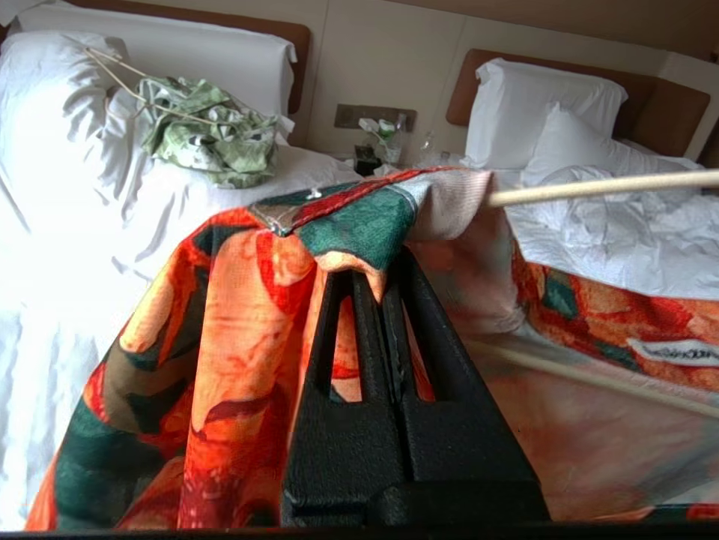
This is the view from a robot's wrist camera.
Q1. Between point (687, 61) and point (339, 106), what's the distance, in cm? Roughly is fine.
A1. approximately 163 cm

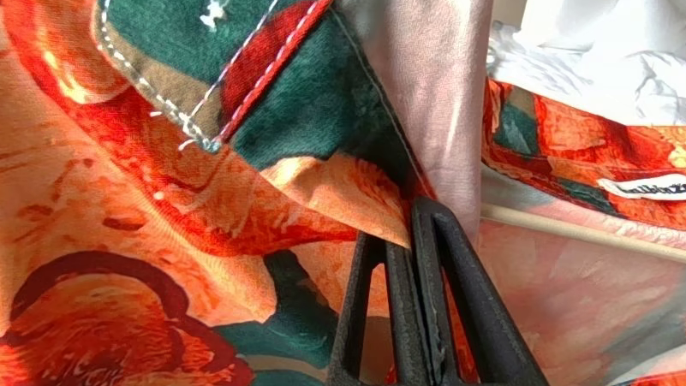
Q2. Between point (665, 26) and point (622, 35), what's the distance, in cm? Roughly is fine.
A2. approximately 13 cm

